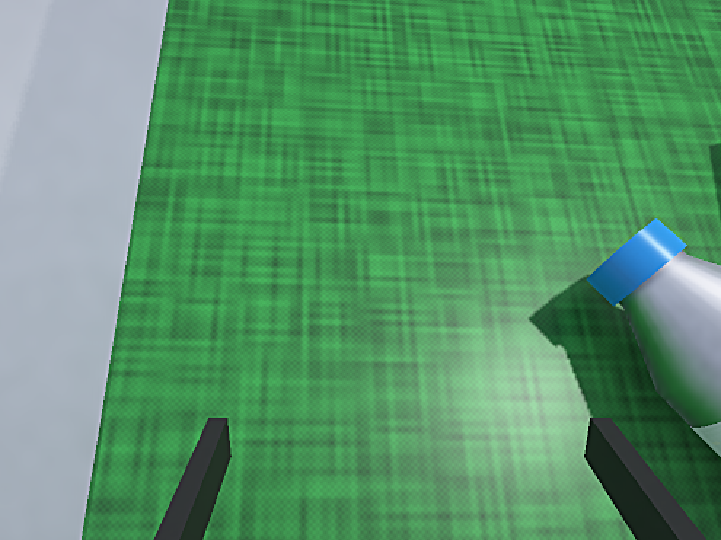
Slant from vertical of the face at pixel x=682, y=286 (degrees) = 56
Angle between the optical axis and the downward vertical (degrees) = 30
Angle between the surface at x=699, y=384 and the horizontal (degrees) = 74
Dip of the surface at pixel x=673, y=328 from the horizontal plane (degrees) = 65
